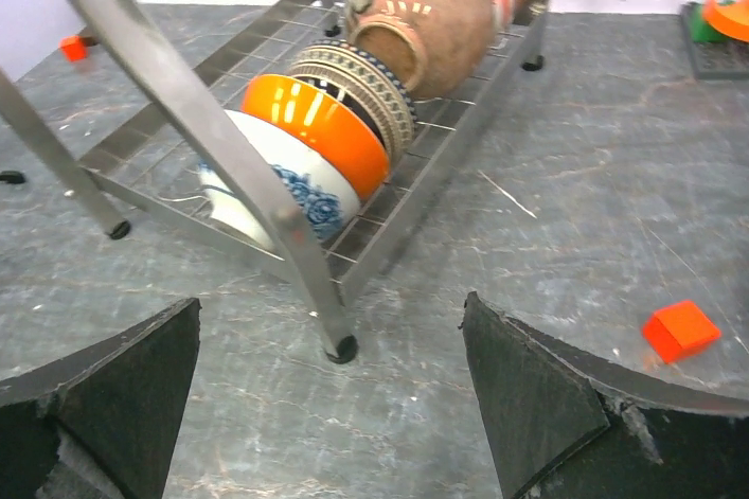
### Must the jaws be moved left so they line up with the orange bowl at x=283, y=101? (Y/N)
Y

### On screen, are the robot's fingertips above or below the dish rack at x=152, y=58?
In the image, the robot's fingertips are below the dish rack at x=152, y=58.

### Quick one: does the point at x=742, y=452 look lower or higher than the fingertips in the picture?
The point at x=742, y=452 is lower in the picture.

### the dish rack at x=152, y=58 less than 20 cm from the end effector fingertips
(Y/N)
Y

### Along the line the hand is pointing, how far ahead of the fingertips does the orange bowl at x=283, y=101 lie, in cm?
Around 16.9 cm forward.

